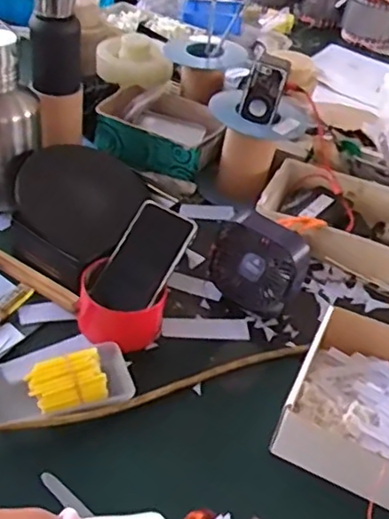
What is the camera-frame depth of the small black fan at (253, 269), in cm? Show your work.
Opposite edges: (215, 241), (301, 287)
Physical size parallel to the image plane ≈ 12.9 cm
Apparent size = √((301 − 215)² + (287 − 241)²) = 98 px
Focal length ≈ 610 px
Distance from the camera = focal length × physical size ÷ apparent size = 610 × 12.9 ÷ 98 = 80.3 cm
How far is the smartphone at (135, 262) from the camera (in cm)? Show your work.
Opposite edges: (172, 210), (110, 309)
Physical size parallel to the image plane ≈ 14.2 cm
Apparent size = √((172 − 110)² + (309 − 210)²) = 117 px
Distance from the camera = focal length × physical size ÷ apparent size = 610 × 14.2 ÷ 117 = 74.0 cm
